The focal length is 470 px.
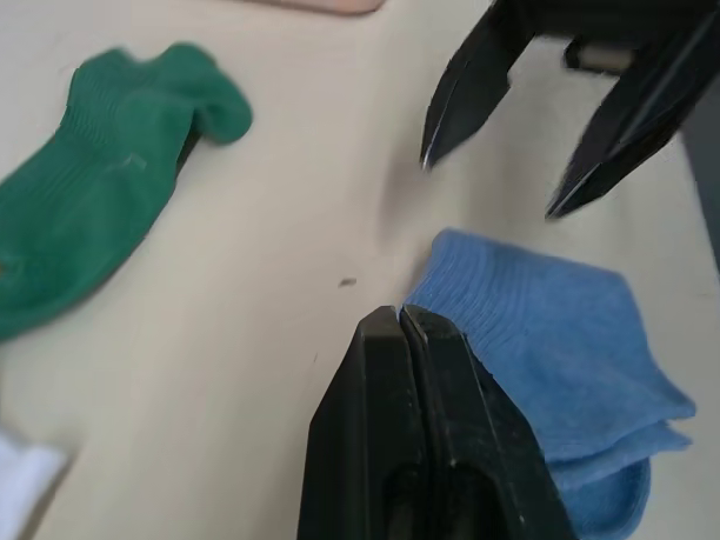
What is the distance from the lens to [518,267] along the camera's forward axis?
0.183 metres

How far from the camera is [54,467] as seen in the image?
15.5 cm

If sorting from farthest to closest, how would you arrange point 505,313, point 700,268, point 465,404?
point 700,268, point 505,313, point 465,404

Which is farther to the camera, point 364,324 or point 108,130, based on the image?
point 108,130

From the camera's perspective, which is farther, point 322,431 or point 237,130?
point 237,130

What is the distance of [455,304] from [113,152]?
18.9cm

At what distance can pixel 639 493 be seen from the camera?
148 millimetres

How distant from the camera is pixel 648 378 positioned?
0.532 feet

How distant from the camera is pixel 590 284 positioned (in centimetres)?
18.0

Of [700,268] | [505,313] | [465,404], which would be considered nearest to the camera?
[465,404]

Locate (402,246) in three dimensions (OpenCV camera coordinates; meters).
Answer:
(0.020, -0.011, 0.217)

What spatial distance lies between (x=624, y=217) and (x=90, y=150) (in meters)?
0.276

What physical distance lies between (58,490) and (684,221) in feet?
0.965

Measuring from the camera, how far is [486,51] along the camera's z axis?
171 millimetres

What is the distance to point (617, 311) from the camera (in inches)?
6.93

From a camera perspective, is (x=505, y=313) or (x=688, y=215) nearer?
(x=505, y=313)

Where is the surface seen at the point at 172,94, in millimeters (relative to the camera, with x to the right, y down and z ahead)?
(-103, -97, 254)

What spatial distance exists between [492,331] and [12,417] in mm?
179

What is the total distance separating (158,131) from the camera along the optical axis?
235mm

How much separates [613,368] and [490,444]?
128mm

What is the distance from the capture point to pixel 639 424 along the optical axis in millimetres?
147

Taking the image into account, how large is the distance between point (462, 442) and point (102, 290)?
0.188 metres

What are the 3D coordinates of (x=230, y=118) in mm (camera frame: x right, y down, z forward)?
(-72, -84, 257)
